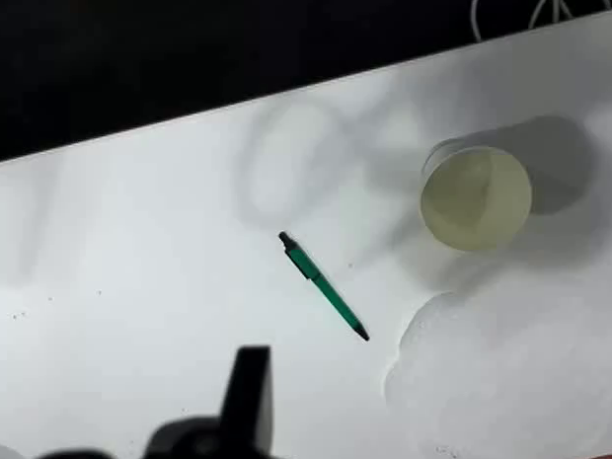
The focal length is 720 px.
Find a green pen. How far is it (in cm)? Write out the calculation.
Pixel: (323, 283)
Edges: (279, 233), (368, 340)
Size in pixels = sqrt((368 - 279)^2 + (340 - 233)^2) = 139 px
Actual size: about 14.4 cm
Distance from the camera = focal length * actual size / size in pixels = 720 * 14.4 / 139 = 74.6 cm
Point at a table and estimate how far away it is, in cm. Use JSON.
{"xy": [144, 270], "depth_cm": 70.2}
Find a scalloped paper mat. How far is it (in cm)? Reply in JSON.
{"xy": [511, 379], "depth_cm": 76.3}
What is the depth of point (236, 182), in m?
0.669
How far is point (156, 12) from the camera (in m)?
1.264
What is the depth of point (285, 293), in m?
0.716
